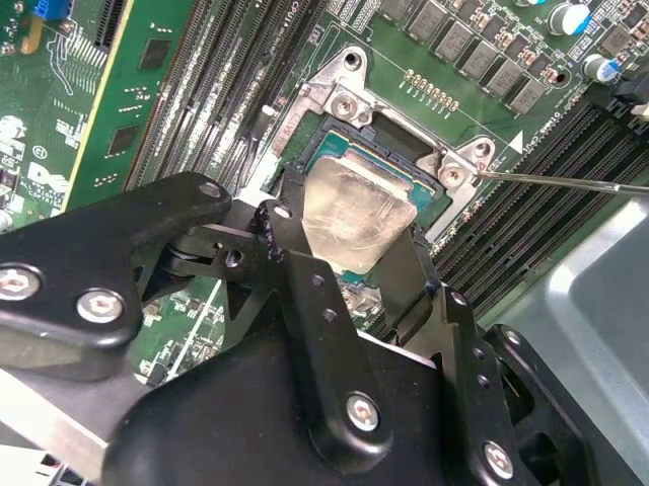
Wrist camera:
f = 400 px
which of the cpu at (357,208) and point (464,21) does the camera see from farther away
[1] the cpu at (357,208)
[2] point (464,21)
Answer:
[1]
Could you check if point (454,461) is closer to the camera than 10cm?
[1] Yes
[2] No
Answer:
[1]
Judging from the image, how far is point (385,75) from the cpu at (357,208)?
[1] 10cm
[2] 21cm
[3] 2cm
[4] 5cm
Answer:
[4]
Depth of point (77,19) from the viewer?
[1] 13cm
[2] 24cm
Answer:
[1]
